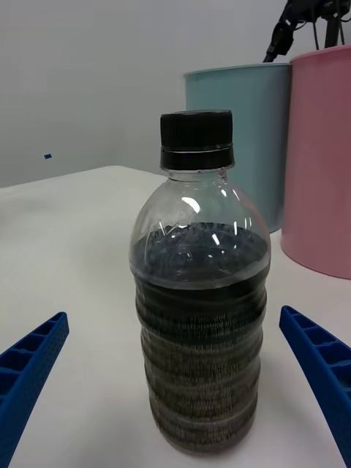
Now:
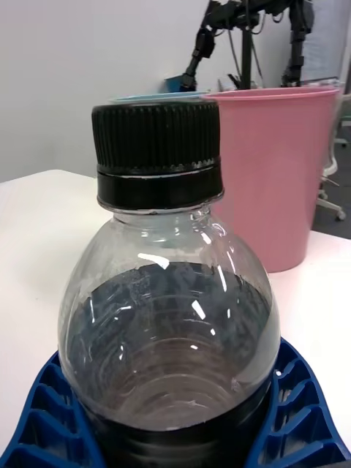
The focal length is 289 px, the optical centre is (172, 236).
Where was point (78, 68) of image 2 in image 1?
[147, 73]
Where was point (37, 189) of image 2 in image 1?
[98, 180]
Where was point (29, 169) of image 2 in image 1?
[92, 168]
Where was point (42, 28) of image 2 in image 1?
[118, 36]
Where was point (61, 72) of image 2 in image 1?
[131, 77]
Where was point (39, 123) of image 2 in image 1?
[106, 125]
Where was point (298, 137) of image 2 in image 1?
out of view
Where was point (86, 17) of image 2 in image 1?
[159, 26]
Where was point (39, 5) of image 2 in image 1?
[117, 15]
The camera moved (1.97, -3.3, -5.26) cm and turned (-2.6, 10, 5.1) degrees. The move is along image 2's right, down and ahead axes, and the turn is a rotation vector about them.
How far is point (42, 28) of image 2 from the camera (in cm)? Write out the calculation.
Same point in image 1: (118, 36)
Lens distortion: too large to triangulate
Estimated depth ≈ 129.7 cm
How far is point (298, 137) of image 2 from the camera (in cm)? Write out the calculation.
Same point in image 1: out of view, so can't triangulate
Estimated depth ≈ 30.2 cm
